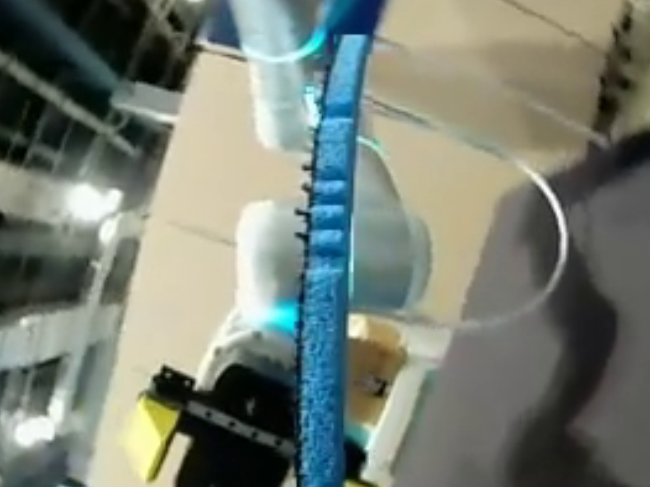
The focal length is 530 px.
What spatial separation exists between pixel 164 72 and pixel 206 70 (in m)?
6.408

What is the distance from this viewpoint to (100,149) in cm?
738.2

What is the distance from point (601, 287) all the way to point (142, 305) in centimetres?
218.9

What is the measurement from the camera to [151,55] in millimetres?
7627

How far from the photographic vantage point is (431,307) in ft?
7.540

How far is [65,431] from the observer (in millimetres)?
7414

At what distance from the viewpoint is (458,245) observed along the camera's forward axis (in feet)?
7.427

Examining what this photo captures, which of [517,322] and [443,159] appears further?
[443,159]

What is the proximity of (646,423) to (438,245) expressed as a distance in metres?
1.896

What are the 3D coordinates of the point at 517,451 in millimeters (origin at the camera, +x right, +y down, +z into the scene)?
(248, 256, 594)

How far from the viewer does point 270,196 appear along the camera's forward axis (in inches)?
89.32

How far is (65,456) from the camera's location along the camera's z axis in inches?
290.23

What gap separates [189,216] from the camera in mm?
2291

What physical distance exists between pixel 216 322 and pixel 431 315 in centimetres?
99.3

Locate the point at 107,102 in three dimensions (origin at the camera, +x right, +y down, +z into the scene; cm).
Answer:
(-322.1, -223.4, 723.2)

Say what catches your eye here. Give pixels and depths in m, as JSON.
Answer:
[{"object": "insole", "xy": [322, 307], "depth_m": 0.087}]

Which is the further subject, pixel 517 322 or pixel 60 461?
pixel 60 461
